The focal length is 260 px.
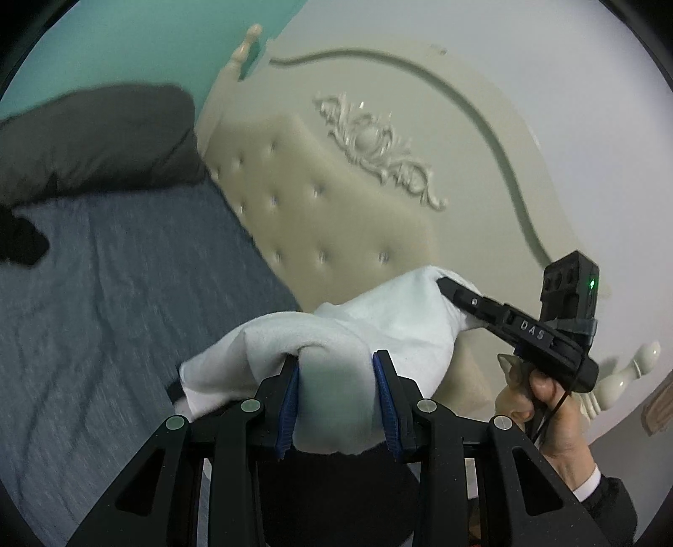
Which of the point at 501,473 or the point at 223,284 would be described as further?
the point at 223,284

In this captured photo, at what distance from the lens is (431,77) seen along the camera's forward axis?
0.35 meters

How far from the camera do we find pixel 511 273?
0.36 meters

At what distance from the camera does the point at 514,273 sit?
359 millimetres

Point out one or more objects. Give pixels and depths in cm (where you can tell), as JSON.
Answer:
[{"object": "cream tufted headboard", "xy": [337, 211], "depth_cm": 52.7}, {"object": "blue bed sheet", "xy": [105, 294]}, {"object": "white garment", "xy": [337, 336], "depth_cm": 10.6}]

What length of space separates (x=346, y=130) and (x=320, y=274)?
32.7 cm

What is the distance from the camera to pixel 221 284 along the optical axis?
1.748 ft

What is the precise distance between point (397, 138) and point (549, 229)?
317 mm

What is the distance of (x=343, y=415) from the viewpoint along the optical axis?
0.308 feet

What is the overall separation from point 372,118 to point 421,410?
20.89 inches

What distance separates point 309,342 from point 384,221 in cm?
40.7

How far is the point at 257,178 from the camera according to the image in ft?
2.13

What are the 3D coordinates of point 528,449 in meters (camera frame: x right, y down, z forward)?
(0.054, 0.046, 0.046)

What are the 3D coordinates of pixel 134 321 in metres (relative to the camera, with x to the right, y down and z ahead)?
(-0.364, 0.064, 0.364)

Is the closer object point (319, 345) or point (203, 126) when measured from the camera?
point (319, 345)

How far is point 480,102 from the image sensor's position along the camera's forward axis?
1.023 feet

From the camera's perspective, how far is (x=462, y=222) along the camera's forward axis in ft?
1.31
